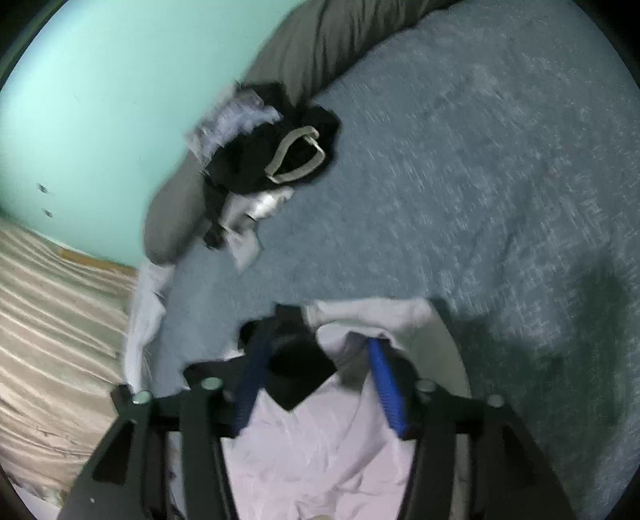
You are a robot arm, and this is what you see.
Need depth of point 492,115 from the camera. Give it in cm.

Close to 18.2 centimetres.

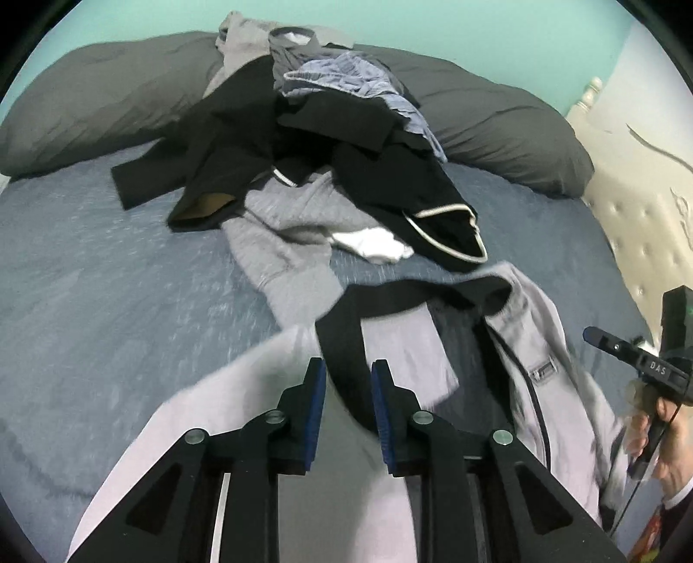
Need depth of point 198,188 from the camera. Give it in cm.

Close to 26.1 centimetres.

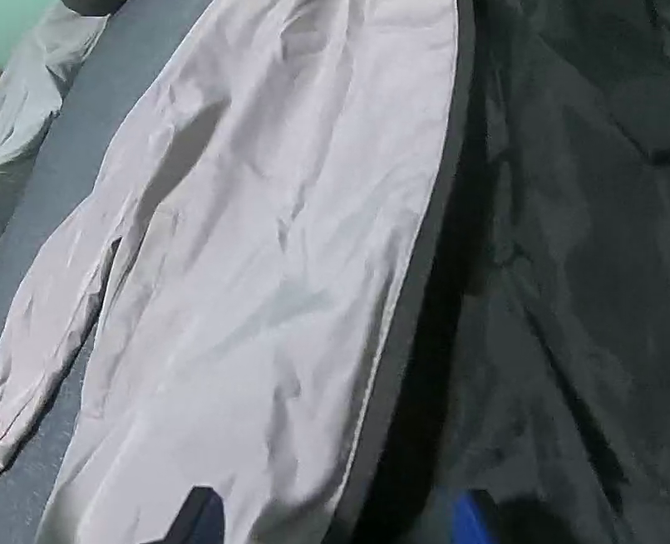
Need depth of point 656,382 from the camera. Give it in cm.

Close to 9.4 centimetres.

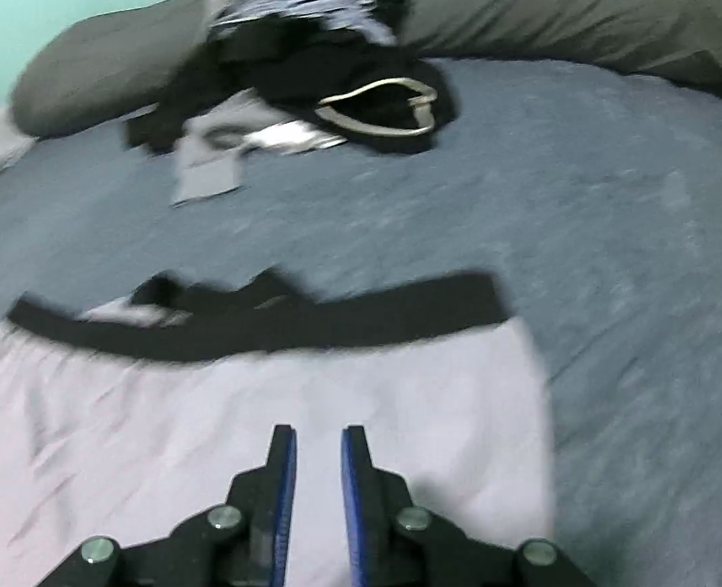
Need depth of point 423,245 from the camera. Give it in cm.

Close to 33.3 centimetres.

